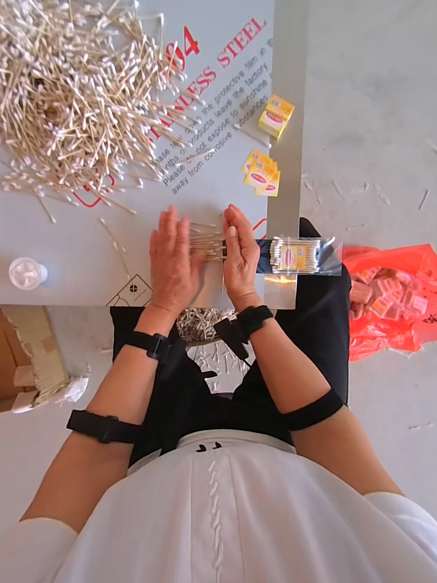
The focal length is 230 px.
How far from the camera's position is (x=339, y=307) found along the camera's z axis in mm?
398

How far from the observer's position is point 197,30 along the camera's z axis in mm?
388

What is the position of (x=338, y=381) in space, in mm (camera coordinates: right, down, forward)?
(198, 149, 388)

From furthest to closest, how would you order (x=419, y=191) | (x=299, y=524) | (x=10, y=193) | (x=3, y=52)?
(x=419, y=191), (x=10, y=193), (x=3, y=52), (x=299, y=524)

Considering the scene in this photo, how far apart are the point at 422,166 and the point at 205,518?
1.148 m

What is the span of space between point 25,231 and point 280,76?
1.694 feet

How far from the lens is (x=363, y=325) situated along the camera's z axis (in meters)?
0.633

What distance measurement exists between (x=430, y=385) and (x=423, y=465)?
1.240 ft

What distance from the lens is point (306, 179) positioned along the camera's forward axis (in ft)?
2.714

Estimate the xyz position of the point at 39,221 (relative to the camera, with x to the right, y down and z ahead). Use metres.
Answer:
(-0.318, -0.124, 0.417)

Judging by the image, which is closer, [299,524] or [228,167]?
[299,524]

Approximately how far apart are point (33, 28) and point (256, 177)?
39.4cm

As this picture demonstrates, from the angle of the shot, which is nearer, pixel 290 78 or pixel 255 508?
pixel 255 508

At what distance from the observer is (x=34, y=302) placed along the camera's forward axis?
1.492 feet

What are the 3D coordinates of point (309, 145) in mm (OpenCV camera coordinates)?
(322, -515, 829)

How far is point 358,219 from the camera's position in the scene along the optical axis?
847mm

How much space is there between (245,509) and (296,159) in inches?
18.19

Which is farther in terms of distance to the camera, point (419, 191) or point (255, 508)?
point (419, 191)

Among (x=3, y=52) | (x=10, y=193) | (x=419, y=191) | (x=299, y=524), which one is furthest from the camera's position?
(x=419, y=191)

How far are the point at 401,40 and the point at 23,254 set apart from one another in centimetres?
128.3

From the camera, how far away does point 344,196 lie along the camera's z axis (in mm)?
838

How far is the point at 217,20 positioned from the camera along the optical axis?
388 mm

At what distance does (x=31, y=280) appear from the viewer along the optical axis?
398 millimetres
